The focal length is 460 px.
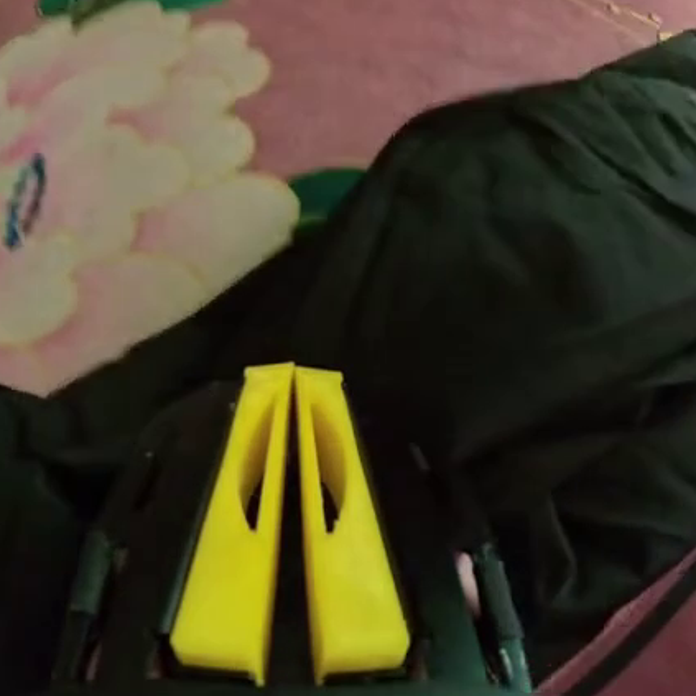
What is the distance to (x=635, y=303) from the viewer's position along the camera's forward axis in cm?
20.7

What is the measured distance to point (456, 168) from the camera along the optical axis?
9.24 inches

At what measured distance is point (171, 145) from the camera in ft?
1.135

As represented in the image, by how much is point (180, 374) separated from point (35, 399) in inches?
3.56

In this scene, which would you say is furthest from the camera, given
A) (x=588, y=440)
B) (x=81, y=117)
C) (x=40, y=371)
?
(x=81, y=117)

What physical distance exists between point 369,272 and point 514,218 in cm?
7.9

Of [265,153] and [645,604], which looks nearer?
[645,604]

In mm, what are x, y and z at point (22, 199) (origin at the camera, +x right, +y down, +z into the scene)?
(-290, -140, 343)

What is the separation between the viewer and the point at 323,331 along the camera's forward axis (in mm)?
216

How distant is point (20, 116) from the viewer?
1.256 feet

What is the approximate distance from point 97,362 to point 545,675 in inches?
12.78

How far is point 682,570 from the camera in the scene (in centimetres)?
22.5

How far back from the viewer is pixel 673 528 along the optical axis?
0.186 meters

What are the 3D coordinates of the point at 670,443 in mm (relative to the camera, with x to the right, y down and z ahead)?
(163, 44, 199)

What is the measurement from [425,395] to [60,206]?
1.109 feet

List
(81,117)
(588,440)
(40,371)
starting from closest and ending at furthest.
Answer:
(588,440) → (40,371) → (81,117)

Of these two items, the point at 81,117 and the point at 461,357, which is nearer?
the point at 461,357

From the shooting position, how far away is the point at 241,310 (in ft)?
0.899

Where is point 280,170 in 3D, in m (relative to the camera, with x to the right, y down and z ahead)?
(-0.048, -0.132, 0.328)

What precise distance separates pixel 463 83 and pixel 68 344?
14.81 inches

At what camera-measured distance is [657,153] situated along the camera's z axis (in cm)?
26.1

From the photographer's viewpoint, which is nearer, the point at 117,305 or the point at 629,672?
the point at 629,672

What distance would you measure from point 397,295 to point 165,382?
142mm
